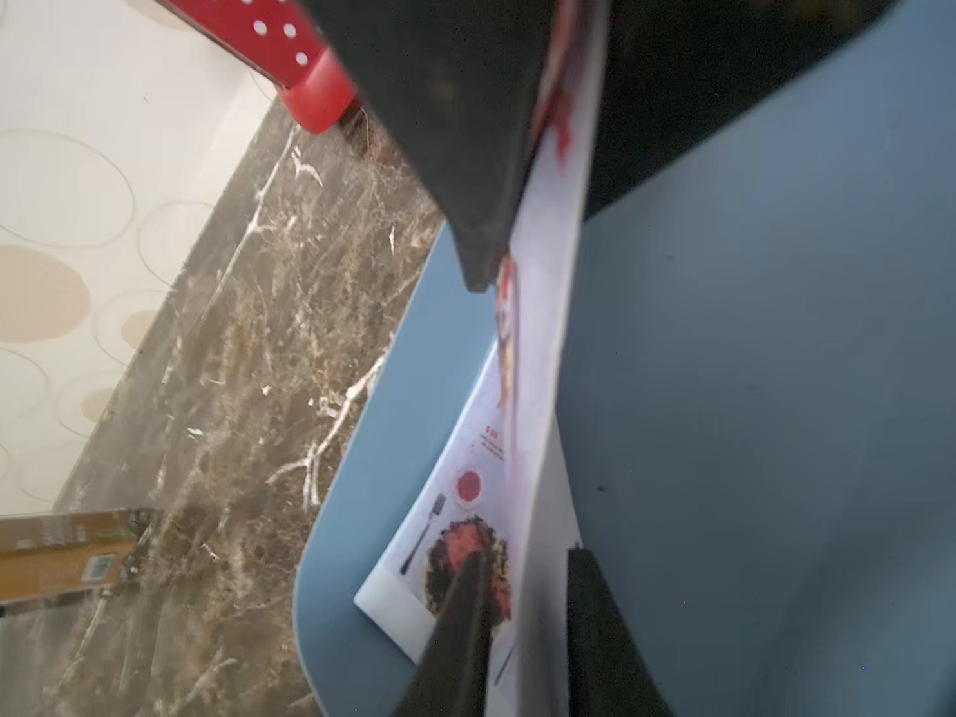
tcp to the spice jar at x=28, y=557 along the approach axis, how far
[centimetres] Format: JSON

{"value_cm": 13.8}

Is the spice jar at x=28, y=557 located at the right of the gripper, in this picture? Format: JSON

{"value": false}

